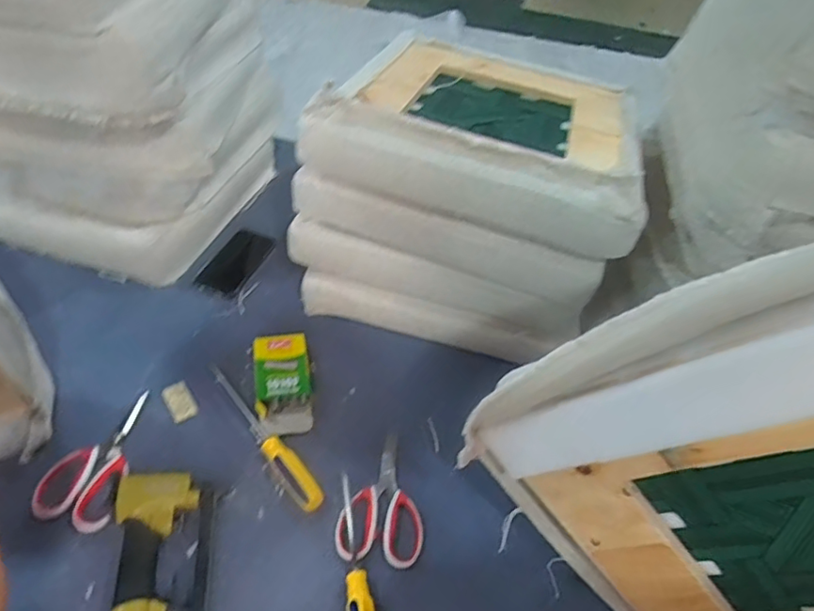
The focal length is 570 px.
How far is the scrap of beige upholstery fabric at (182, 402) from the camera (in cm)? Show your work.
Opposite edges: (171, 385), (188, 419)
Actual size ≈ 5.7 cm
Size in pixels = √((188 - 171)² + (419 - 385)²) = 38 px
Depth = focal length · actual size / size in pixels = 570 · 5.7 / 38 = 85.5 cm
